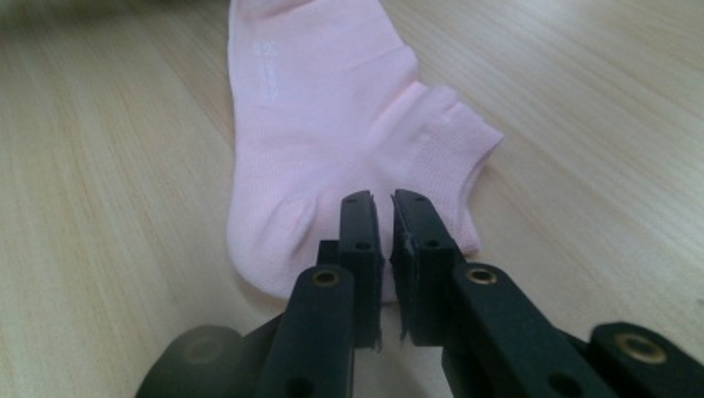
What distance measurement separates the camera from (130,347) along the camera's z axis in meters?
0.100

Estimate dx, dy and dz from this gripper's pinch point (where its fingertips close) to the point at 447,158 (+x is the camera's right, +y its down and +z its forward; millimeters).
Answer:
(22, -19, 3)

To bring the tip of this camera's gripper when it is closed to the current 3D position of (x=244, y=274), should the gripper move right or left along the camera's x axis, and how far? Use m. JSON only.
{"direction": "left", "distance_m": 0.039}

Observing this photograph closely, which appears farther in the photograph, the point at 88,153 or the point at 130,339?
the point at 88,153

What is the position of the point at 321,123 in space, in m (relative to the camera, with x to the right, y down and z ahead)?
(-0.011, -0.028, 0.133)

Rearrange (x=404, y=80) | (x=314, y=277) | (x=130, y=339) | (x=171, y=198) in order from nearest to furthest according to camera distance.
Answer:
(x=314, y=277) < (x=130, y=339) < (x=171, y=198) < (x=404, y=80)

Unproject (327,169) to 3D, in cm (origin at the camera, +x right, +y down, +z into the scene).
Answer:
(-0.8, -0.9, 11.7)

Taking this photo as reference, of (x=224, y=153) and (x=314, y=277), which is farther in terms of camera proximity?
(x=224, y=153)

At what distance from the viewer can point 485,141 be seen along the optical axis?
122 mm

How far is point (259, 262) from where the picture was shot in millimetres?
97

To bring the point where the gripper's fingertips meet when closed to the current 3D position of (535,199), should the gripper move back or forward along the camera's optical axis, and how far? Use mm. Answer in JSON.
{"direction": "forward", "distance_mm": 20}

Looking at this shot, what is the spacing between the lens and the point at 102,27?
182 millimetres

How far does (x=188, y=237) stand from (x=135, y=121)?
0.208ft

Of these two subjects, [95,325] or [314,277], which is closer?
[314,277]

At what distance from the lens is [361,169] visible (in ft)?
0.384

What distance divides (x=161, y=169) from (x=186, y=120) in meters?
0.026

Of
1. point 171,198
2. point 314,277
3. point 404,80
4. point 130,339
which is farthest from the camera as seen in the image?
point 404,80

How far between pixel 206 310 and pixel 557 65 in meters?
0.191

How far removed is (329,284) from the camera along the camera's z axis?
6.3cm

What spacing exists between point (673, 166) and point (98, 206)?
0.718ft

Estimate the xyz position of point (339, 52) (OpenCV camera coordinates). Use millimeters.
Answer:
(-5, -67, 165)

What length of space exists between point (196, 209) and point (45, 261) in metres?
0.047

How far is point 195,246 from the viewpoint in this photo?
0.386 feet

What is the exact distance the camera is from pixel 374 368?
9.9cm

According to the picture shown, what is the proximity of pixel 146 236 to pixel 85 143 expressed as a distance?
5.4cm

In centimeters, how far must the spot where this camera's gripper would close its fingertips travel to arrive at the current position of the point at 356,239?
4.0

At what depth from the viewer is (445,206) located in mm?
105
